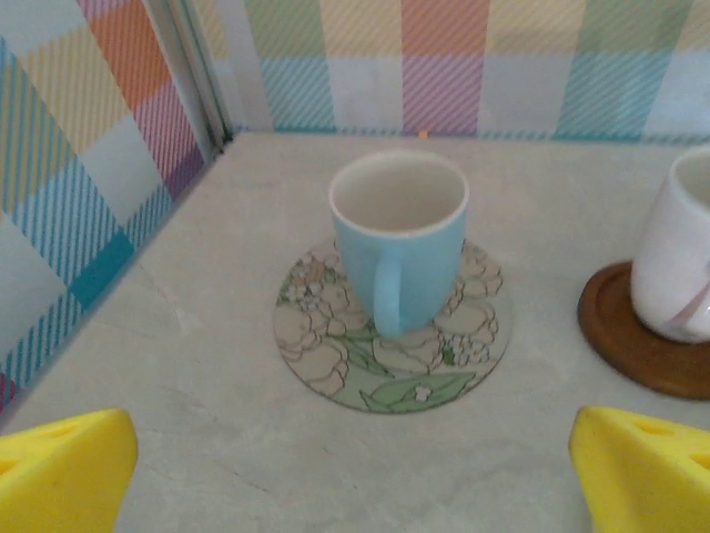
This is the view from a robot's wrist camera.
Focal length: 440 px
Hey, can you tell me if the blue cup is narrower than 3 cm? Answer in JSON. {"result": false}
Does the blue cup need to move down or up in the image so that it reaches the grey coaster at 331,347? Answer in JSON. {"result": "down"}
